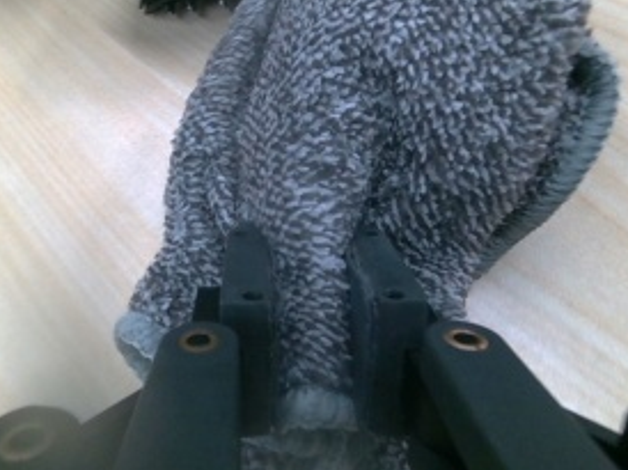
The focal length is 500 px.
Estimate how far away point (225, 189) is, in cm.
9.9
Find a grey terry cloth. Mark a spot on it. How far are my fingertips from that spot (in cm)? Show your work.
Where the fingertips would meet: pixel (297, 260), depth ≈ 11.2 cm
Grey terry cloth: pixel (402, 102), depth ≈ 8.7 cm
Ahead = object depth - fingertip depth = 8.7 - 11.2 = -2.5 cm
Right of the fingertips ≈ 1.6 cm
Down from the fingertips ≈ -2.9 cm
Distance = √(ahead² + right² + down²) = √((-2.5)² + 1.6² + (-2.9)²) = 4.1 cm
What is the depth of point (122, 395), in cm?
12.9
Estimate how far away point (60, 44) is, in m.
0.181
